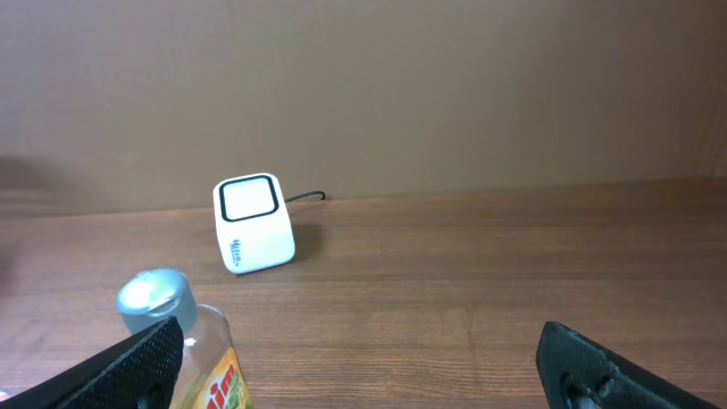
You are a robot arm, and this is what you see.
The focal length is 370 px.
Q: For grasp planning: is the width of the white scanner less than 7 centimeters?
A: no
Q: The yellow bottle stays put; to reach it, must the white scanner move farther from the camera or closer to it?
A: closer
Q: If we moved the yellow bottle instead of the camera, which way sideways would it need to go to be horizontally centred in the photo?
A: right
